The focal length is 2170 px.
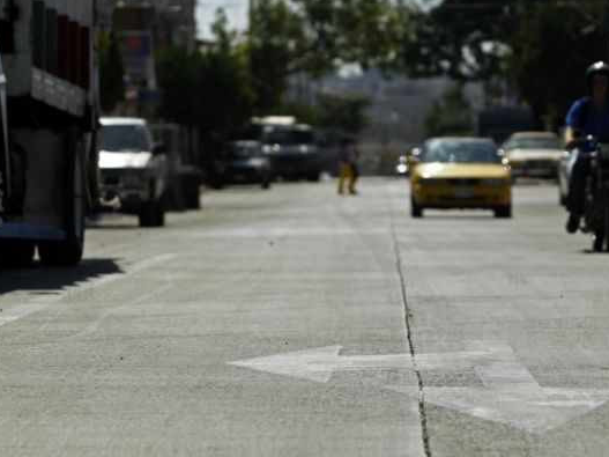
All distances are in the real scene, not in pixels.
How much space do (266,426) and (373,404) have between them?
76 cm

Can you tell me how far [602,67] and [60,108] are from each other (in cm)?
534

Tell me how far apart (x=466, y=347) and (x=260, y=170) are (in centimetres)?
6061

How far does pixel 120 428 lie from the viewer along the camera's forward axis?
802cm

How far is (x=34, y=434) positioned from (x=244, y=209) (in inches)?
1469

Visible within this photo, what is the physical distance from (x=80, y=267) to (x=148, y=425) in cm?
1192

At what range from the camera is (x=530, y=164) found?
64143mm

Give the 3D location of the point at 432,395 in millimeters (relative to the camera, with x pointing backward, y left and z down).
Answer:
(-8981, -532, 690)

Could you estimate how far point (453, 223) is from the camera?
32.0 m

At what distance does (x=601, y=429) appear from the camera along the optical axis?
795cm

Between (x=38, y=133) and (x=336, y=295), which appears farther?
(x=38, y=133)

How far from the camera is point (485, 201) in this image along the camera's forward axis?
3654 centimetres

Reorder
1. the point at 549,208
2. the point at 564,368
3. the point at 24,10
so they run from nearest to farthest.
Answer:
the point at 564,368 → the point at 24,10 → the point at 549,208

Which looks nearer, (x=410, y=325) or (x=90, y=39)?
(x=410, y=325)

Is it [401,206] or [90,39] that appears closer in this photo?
[90,39]

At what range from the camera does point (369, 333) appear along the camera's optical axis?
1180 centimetres

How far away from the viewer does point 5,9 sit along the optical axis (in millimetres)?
17980

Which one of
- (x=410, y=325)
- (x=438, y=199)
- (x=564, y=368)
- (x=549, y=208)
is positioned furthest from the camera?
(x=549, y=208)

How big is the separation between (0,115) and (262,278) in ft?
7.90

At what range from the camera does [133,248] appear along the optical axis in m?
24.2

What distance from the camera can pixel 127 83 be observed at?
233ft

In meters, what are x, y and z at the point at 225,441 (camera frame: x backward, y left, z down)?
(-7.68, 0.28, 0.75)

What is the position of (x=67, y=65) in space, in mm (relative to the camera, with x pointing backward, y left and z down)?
(-20318, 2214, -1523)
